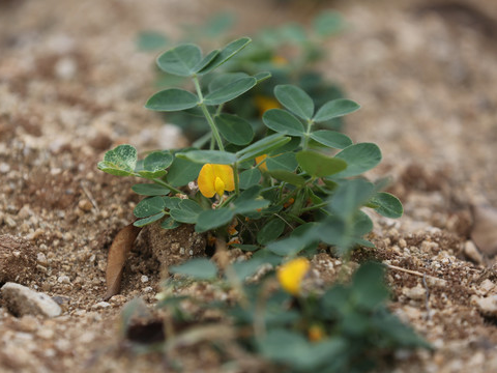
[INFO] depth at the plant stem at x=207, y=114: 387 mm
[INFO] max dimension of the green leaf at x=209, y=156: 23 mm
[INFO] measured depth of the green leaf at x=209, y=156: 355 mm
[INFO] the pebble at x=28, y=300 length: 26 mm
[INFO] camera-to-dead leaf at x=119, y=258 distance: 402 mm
